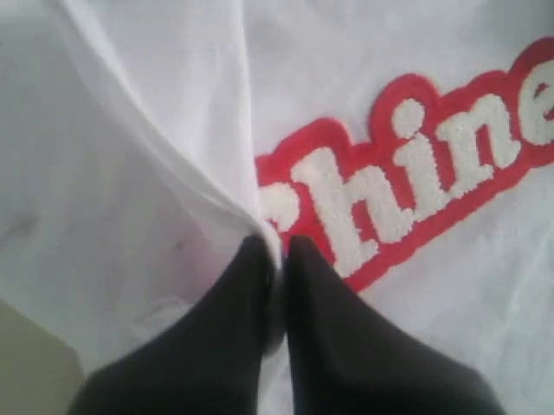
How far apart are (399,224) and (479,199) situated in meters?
0.053

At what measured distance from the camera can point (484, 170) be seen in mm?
224

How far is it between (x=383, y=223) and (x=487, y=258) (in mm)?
79

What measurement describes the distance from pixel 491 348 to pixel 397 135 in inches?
5.96

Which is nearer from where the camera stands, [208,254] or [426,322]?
[208,254]

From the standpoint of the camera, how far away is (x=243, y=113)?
166 millimetres

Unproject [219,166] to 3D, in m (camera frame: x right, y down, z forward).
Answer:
(-0.021, -0.008, 0.164)

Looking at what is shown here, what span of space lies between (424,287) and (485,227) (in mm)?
48

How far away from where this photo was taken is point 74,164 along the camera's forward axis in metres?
0.145

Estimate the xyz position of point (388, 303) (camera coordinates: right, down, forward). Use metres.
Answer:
(0.057, 0.058, 0.216)

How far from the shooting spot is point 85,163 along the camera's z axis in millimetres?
146

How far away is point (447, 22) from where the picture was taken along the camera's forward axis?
0.643 feet

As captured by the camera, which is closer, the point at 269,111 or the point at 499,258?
the point at 269,111

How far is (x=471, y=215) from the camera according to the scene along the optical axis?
8.96 inches

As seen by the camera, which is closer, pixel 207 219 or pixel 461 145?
pixel 207 219

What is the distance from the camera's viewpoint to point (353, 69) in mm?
182

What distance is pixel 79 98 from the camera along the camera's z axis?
14.2cm

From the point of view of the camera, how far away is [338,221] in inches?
7.60

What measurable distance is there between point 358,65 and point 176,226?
0.333 ft

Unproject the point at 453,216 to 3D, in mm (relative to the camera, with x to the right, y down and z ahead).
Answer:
(92, 15, 222)

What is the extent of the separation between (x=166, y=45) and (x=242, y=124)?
3.9 cm
